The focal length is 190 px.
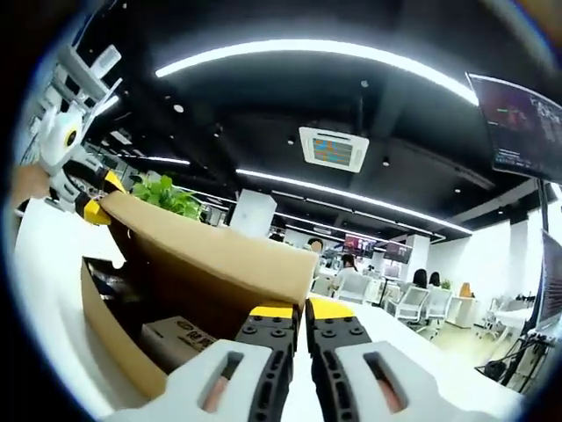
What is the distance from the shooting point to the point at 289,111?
229.9 centimetres

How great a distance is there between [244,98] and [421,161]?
9.417 feet

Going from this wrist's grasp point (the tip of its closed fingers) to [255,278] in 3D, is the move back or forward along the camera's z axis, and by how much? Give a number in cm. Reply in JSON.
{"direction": "back", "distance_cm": 2.3}

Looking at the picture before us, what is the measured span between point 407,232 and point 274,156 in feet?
14.455

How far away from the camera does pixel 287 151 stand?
3.231 meters

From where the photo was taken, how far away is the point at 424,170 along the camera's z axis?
252.1cm

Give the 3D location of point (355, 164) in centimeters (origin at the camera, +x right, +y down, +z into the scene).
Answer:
(94.8, -79.0, 272.9)

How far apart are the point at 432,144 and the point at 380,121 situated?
34.83 inches

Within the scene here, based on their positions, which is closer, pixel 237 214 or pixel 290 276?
pixel 290 276

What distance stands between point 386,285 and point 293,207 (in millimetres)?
2977

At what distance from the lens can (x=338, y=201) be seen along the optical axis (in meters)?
4.491

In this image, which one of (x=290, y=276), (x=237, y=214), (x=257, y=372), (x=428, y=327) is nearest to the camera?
(x=257, y=372)

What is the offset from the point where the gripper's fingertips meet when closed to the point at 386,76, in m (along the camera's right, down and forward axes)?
(0.981, -1.548, 1.264)

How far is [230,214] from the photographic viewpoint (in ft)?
15.562

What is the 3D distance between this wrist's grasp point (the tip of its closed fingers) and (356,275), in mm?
2627

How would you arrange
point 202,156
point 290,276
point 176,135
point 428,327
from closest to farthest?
point 290,276 → point 428,327 → point 176,135 → point 202,156

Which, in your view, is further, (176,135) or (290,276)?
(176,135)

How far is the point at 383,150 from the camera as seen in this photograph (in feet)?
8.199

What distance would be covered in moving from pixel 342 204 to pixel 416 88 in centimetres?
340.1

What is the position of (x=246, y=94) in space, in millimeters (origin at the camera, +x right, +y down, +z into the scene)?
(-677, -1681, 2116)

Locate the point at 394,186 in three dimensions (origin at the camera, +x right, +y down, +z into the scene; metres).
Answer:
(1.990, -0.564, 3.282)

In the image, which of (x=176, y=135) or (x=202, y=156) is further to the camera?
(x=202, y=156)

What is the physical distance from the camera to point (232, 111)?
247.4 cm

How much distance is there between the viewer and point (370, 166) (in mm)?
2969

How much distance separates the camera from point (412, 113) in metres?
1.700

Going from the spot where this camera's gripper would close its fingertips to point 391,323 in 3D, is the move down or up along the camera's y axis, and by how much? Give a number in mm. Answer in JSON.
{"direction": "down", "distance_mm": 417}

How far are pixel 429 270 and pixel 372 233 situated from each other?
7.740 feet
